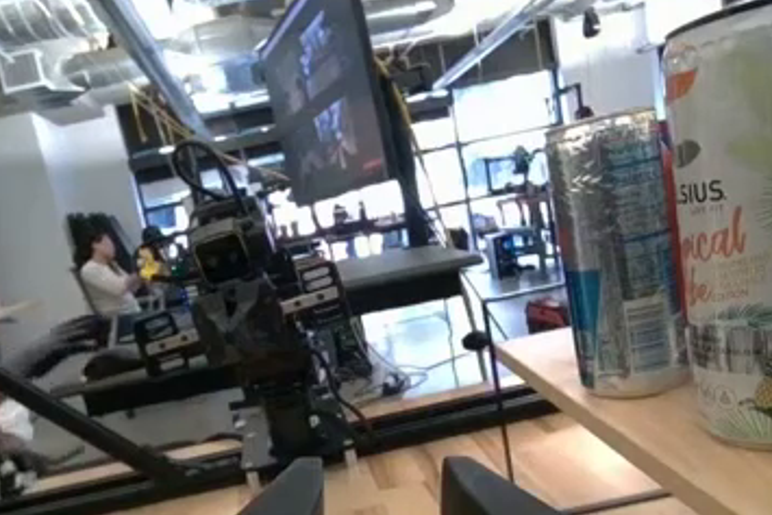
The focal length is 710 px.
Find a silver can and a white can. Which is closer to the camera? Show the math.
Silver can: pixel (605, 148), depth ≈ 32.4 cm
White can: pixel (755, 61), depth ≈ 22.5 cm
Comparison: 22.5 < 32.4
Closer: white can
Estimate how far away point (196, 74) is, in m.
4.615
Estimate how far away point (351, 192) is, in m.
1.270
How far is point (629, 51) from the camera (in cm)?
475.5
